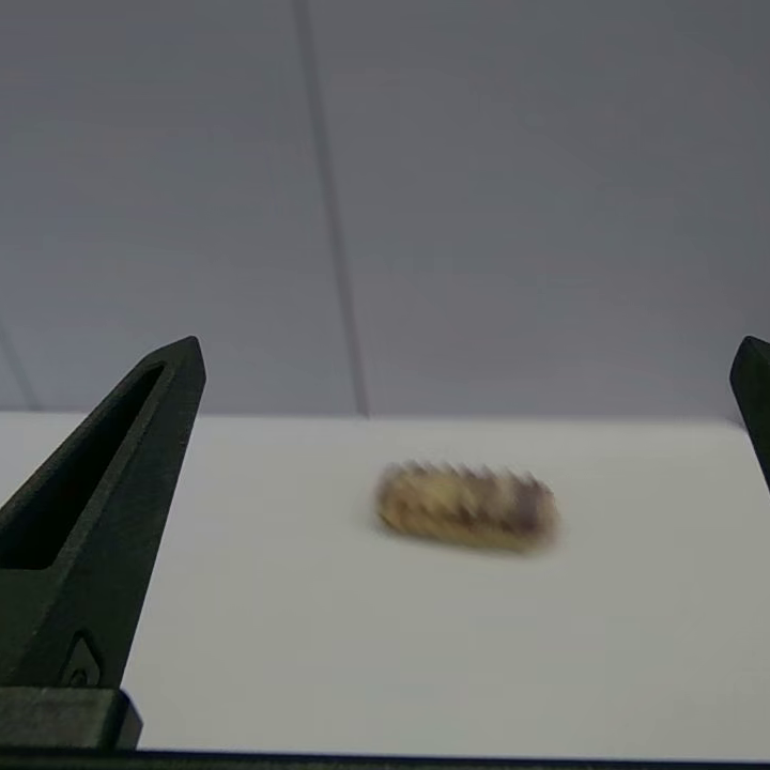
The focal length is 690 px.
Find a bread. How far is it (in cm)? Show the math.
Location: (466, 507)
Opposite edges: (376, 497), (557, 516)
Size in the image = √((557 − 376)² + (516 − 497)²) = 182 px
True size ≈ 15.0 cm
Distance = focal length × true size ÷ size in the image = 690 × 15.0 ÷ 182 = 56.9 cm
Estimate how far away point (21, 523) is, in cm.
8.7
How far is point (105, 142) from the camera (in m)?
0.61
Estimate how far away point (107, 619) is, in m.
0.09
